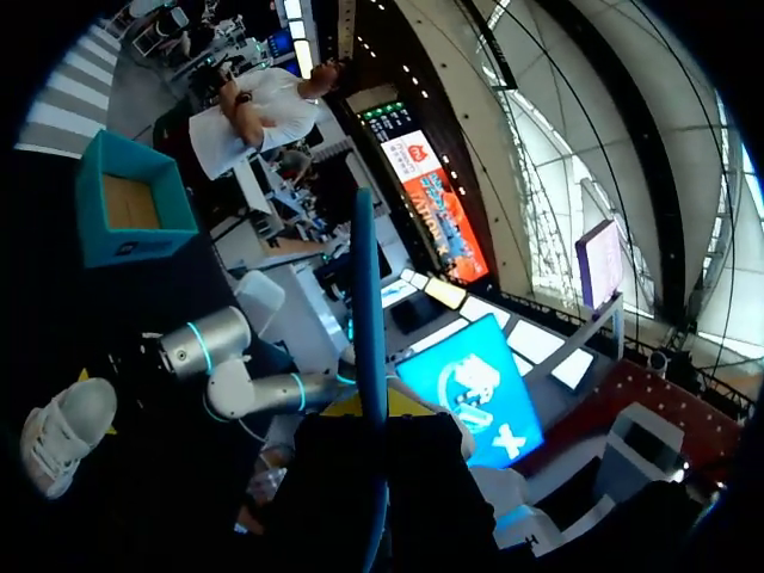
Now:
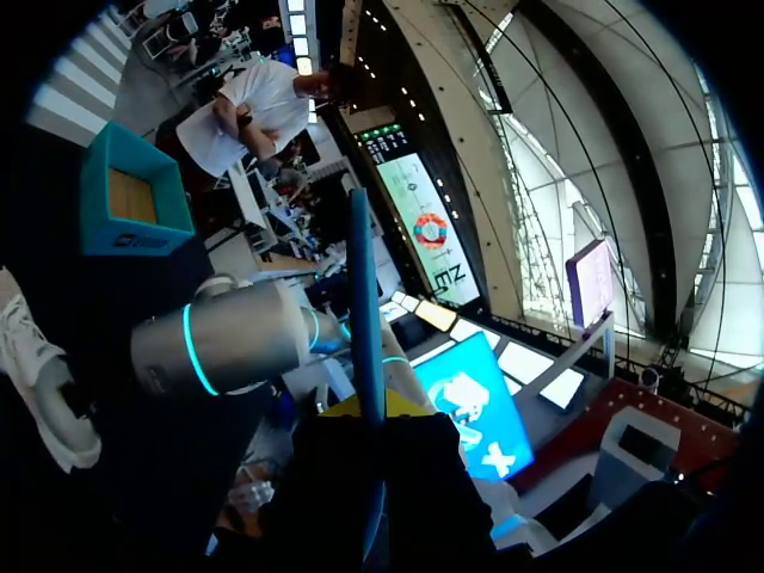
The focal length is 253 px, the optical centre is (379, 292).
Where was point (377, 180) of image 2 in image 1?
[382, 158]
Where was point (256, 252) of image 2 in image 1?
[262, 238]
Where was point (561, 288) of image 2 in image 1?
[570, 264]
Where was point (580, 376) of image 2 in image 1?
[590, 356]
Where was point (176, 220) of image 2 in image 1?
[178, 219]
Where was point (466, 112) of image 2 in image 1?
[470, 89]
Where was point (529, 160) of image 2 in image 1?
[536, 136]
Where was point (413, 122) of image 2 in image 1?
[416, 99]
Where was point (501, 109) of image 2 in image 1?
[506, 85]
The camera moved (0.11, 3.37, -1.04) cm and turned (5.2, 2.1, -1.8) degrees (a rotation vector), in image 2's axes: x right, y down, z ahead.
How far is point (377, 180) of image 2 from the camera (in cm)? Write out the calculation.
Match in image 1: (382, 158)
Lens distortion: too large to triangulate
Depth ~ 644.8 cm
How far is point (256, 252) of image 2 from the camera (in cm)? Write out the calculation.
Match in image 1: (262, 238)
Lens distortion: too large to triangulate
Depth ~ 237.1 cm
